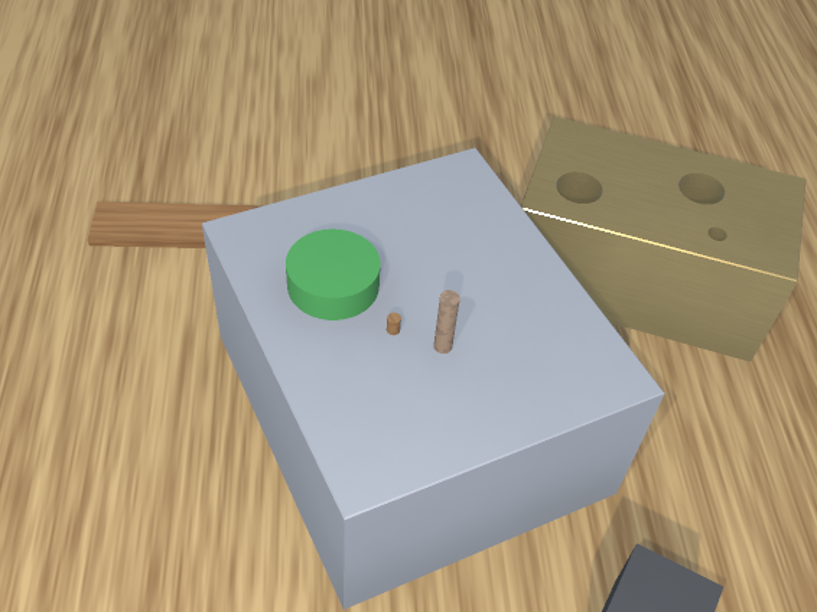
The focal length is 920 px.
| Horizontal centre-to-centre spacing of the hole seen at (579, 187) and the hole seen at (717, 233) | 6 centimetres |
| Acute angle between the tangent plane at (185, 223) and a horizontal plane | 0 degrees |
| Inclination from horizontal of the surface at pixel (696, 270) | 90 degrees |
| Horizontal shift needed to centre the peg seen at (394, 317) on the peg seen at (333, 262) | 3 centimetres |
